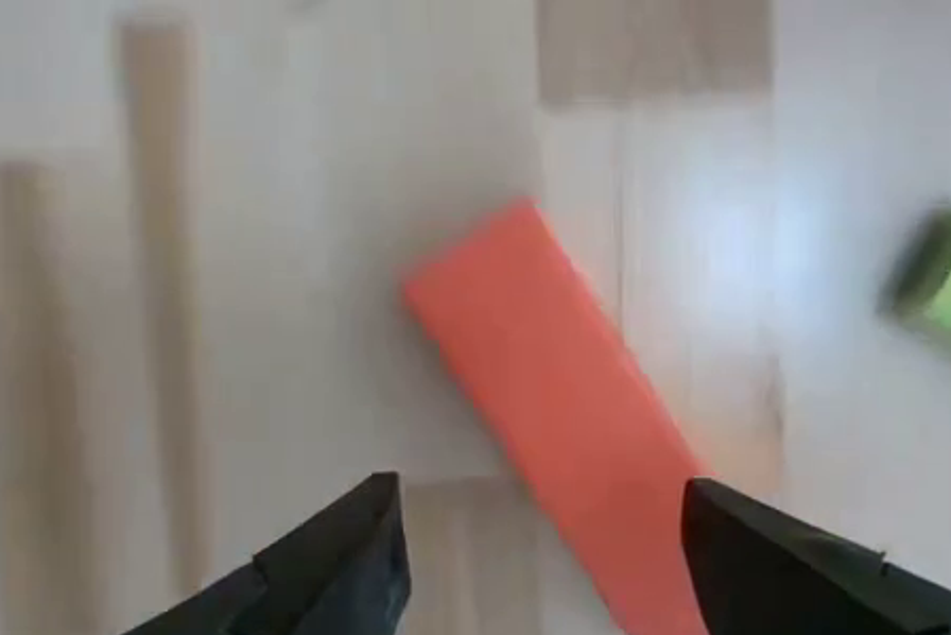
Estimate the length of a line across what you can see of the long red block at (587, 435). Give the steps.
Physical span ≈ 2.8 cm
Edge pixels: (524, 477), (652, 393)
Span in the image = √((652 − 524)² + (477 − 393)²) = 153 px
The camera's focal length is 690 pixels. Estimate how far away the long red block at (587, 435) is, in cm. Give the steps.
Distance from the camera = focal length × physical span ÷ span in the image = 690 × 2.8 ÷ 153 = 12.6 cm
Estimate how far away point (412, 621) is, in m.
0.148
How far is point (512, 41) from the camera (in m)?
0.137
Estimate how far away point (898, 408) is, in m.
0.137
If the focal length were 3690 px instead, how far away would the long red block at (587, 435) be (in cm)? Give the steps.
Distance from the camera = focal length × physical span ÷ span in the image = 3690 × 2.8 ÷ 153 = 67.5 cm
